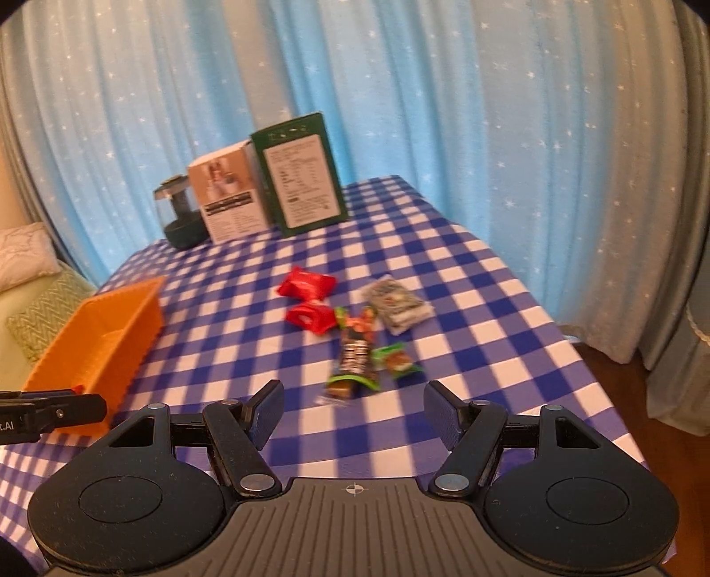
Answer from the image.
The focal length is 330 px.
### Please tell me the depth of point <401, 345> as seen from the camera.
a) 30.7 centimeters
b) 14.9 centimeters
a

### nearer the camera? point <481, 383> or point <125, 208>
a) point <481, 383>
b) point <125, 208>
a

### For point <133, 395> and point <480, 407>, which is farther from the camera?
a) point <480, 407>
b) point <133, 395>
b

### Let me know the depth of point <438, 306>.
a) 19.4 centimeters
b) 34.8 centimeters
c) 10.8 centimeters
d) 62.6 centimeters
b

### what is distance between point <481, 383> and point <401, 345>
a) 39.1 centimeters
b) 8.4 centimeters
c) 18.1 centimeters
b

